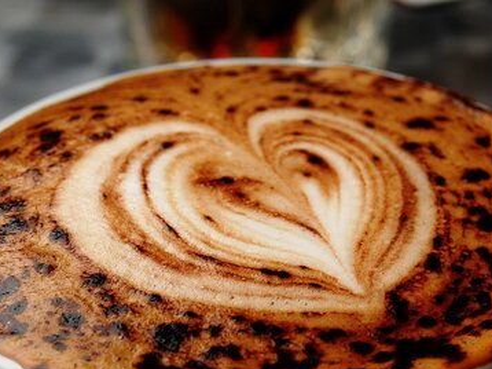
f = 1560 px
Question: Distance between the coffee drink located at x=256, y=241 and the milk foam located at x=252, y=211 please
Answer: 8 millimeters

